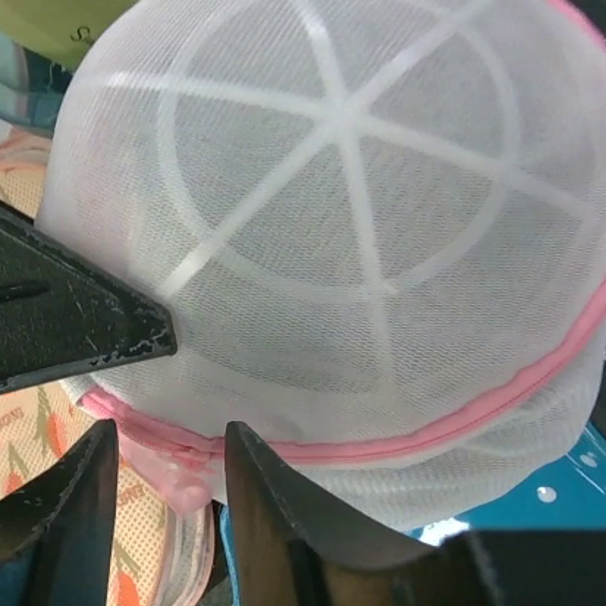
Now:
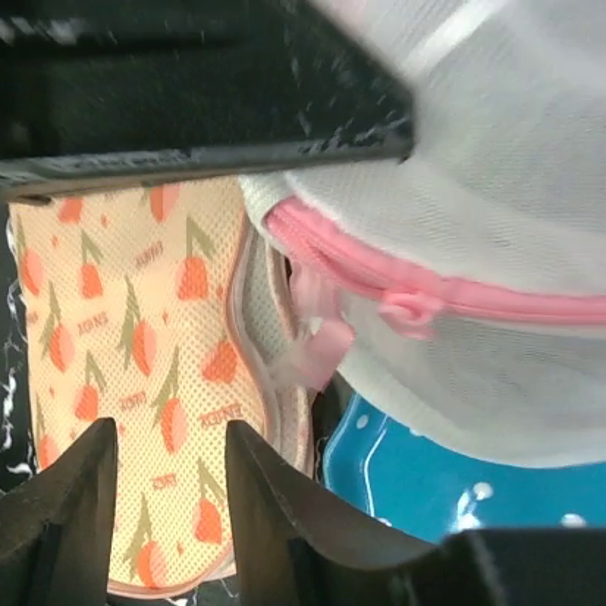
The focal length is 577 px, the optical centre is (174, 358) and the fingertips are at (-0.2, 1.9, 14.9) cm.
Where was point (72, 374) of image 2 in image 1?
out of view
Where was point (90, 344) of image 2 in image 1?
[10, 435]
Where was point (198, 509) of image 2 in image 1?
[117, 582]
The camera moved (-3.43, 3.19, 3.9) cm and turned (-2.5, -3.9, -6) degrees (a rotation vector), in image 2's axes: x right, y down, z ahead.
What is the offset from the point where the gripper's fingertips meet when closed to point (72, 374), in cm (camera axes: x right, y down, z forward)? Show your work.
In image 1: out of view, so can't triangulate
Estimated depth ≈ 34.8 cm
Right of the camera = (x − centre x) × depth / focal length = (72 − 174) × 34.8 / 577 = -6.2 cm
Down from the camera = (y − centre y) × depth / focal length = (374 − 358) × 34.8 / 577 = 1.0 cm
Offset = (right, down, depth) − fingertips = (-6.2, 1.0, 34.8) − (-0.2, 1.9, 14.9) = (-6.0, -0.9, 19.9) cm
Is that point where the fingertips would close? no
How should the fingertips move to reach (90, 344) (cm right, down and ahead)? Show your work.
In image 1: (10, 435)
Lens distortion: small
With the camera's turn undone = (10, 435) rotated by (2.5, 3.9, 6) degrees = (47, 393)
Shift in y = 393 − 344 = 49 px
Pixels from centre = 393 − 358 = 35 px
Depth = (focal length × move down − pixels from centre × move ahead) / shift = (577 × 3.19 − 35 × 3.9) / 49 = (1840.63 − 136.5) / 49 = 1704.13 / 49 = 34.8 cm
Right of the camera = (x − centre x) × depth / focal length = (90 − 174) × 34.8 / 577 = -5.1 cm
Down from the camera = (y − centre y) × depth / focal length = (344 − 358) × 34.8 / 577 = -0.8 cm
Offset = (right, down, depth) − fingertips = (-5.1, -0.8, 34.8) − (-0.2, 1.9, 14.9) = (-4.9, -2.7, 19.9) cm
Is that point where the fingertips would close? no
